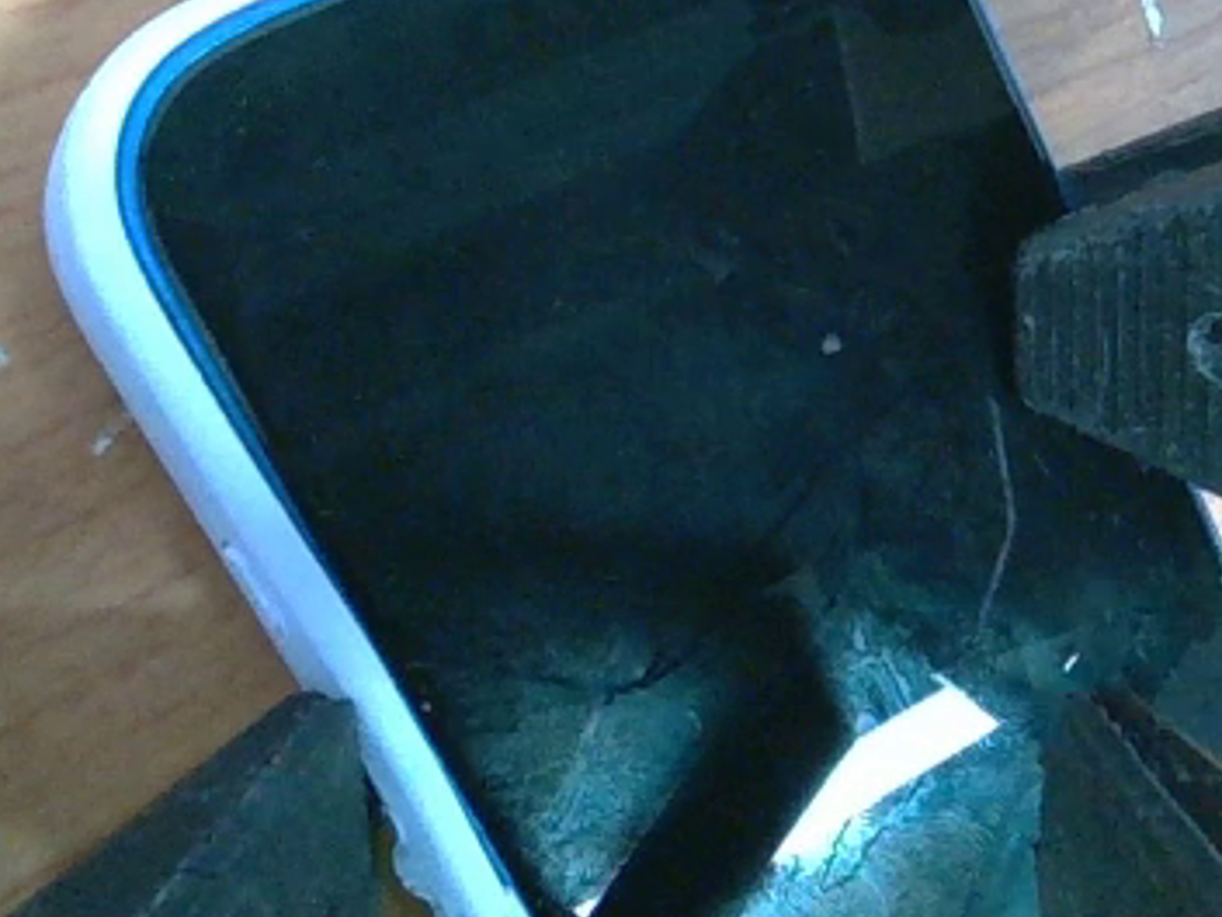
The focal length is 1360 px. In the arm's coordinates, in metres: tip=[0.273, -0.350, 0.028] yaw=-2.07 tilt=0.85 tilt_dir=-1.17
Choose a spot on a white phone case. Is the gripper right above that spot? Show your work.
White phone case: pixel (442, 856)
Spot straight below the gripper: (668, 767)
Offset right in the picture ≈ -0.015 m
Offset up in the picture ≈ -0.005 m
Picture right, in the arm's axes = (cos(yaw), sin(yaw)) = (cos(-2.07), sin(-2.07)) = (-0.479, -0.878)
Picture up, in the arm's axes = (-sin(yaw), cos(yaw)) = (0.878, -0.479)
Move = offset right · picture right + offset up · picture up = -0.015 · (-0.479, -0.878) + (-0.005) · (0.878, -0.479) = (0.003, 0.016) m
Target = tip + move = (0.273, -0.350) + (0.003, 0.016) = (0.276, -0.334) m
Length of the move = √(0.003² + 0.016²) = 0.016 m
Lined up (within 0.02 m)? 0.016 < 0.02, so yes
